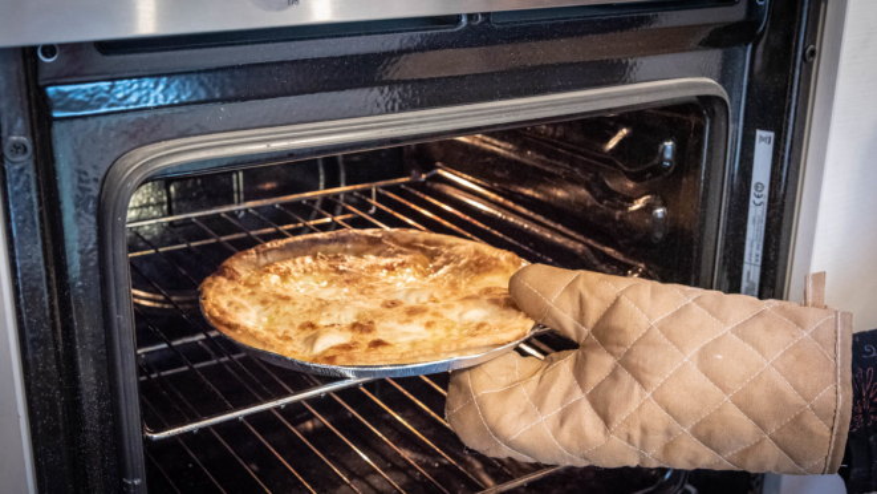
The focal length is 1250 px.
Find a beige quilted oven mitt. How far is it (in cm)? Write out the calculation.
Pixel: (665, 380)
Edges: (454, 376), (848, 380)
Size in the image = √((848 - 454)² + (380 - 376)²) = 394 px
True size ≈ 27.8 cm
Distance from the camera = focal length · true size / size in the image = 1250 · 27.8 / 394 = 88.2 cm
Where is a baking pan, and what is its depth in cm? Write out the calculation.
Pixel: (389, 367)
Edges: (224, 337), (548, 329)
Size in the image = √((548 - 224)² + (337 - 329)²) = 324 px
True size ≈ 22.8 cm
Distance from the camera = focal length · true size / size in the image = 1250 · 22.8 / 324 = 88.0 cm
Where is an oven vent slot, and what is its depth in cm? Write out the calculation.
Pixel: (280, 35)
Edges: (97, 48), (461, 21)
Size in the image = √((461 - 97)² + (48 - 21)²) = 365 px
True size ≈ 22.6 cm
Distance from the camera = focal length · true size / size in the image = 1250 · 22.6 / 365 = 77.4 cm
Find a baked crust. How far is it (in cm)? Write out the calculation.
Pixel: (368, 298)
Edges: (201, 298), (532, 322)
Size in the image = √((532 - 201)² + (322 - 298)²) = 332 px
True size ≈ 26.8 cm
Distance from the camera = focal length · true size / size in the image = 1250 · 26.8 / 332 = 100.9 cm
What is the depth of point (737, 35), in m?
0.950
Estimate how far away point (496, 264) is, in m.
1.054
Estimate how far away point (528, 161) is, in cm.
112.4
